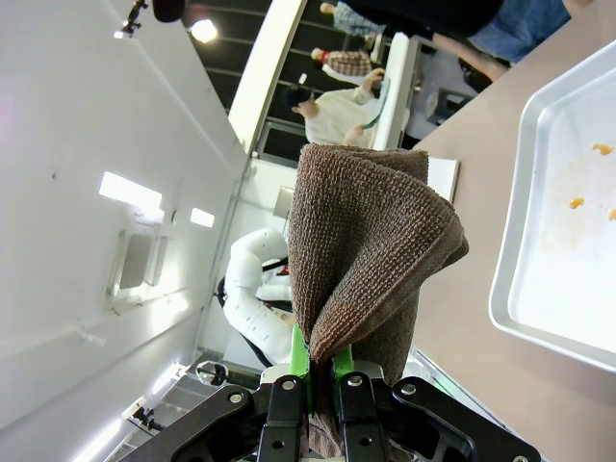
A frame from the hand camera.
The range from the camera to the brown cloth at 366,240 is 0.12 m.
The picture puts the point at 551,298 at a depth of 0.35 m.
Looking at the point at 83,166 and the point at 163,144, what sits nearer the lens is the point at 83,166.
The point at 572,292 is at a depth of 0.32 m.
